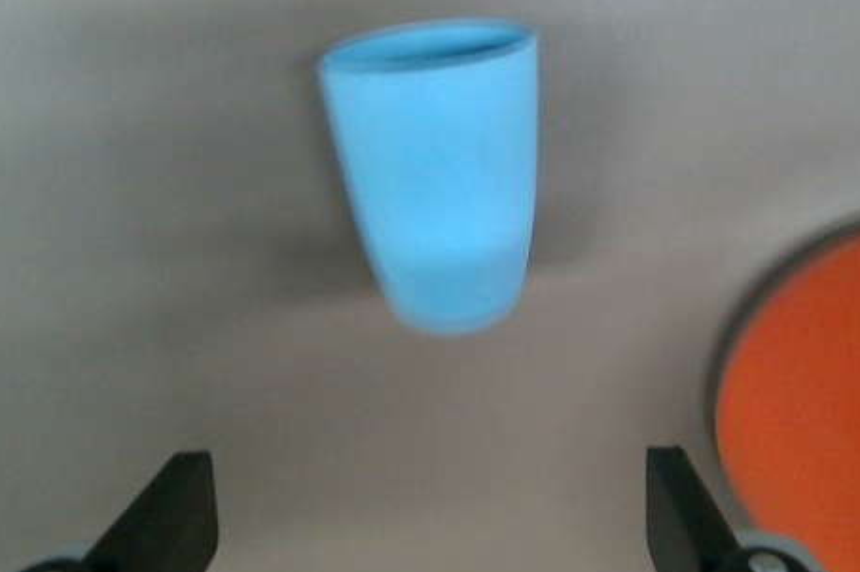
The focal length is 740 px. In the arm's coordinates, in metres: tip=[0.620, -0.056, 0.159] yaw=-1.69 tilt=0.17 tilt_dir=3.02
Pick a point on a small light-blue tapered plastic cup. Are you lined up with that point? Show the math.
Small light-blue tapered plastic cup: pixel (430, 105)
Going straight down, the gripper lands at: (446, 277)
Offset right in the image ≈ -0.004 m
Offset up in the image ≈ 0.064 m
Image right, in the arm's axes = (cos(yaw), sin(yaw)) = (cos(-1.69), sin(-1.69)) = (-0.119, -0.993)
Image up, in the arm's axes = (-sin(yaw), cos(yaw)) = (0.993, -0.119)
Move = offset right × image right + offset up × image up = -0.004 × (-0.119, -0.993) + 0.064 × (0.993, -0.119) = (0.064, -0.004) m
Goal = tip + move = (0.620, -0.056) + (0.064, -0.004) = (0.684, -0.060) m
Distance to move = √(0.064² + (-0.004)²) = 0.064 m
Lined up (within 0.02 m)? 0.064 ≥ 0.02, so no
